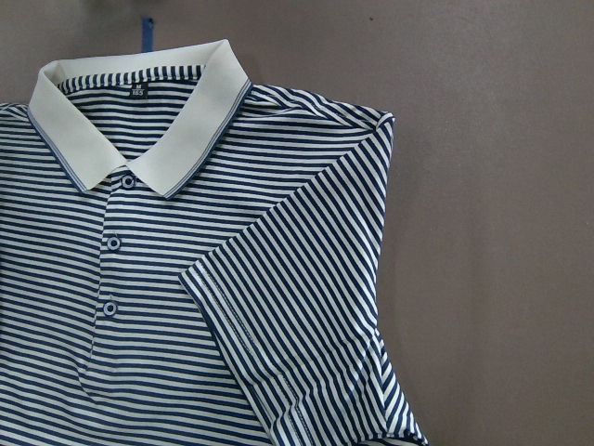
Looking through the camera, point x=7, y=207 is about 14.1 inches away.
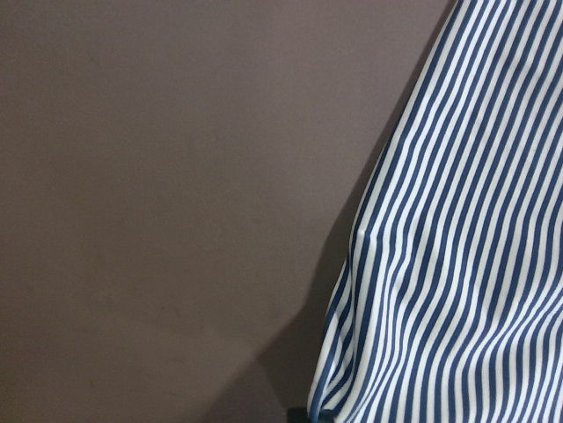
Looking through the camera, point x=124, y=189 is about 7.6 inches away.
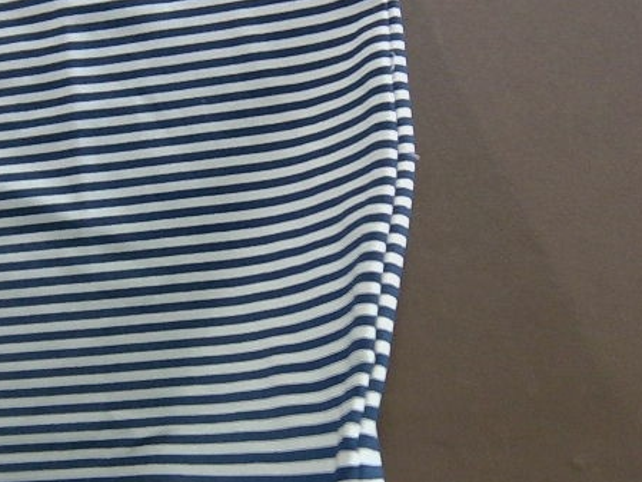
Looking through the camera, point x=182, y=349 is about 8.4 inches away.
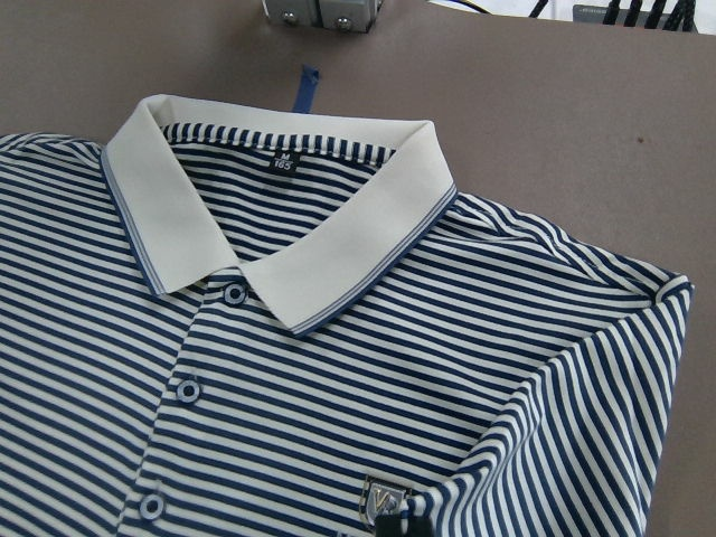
Looking through the camera, point x=172, y=218 is about 10.4 inches away.
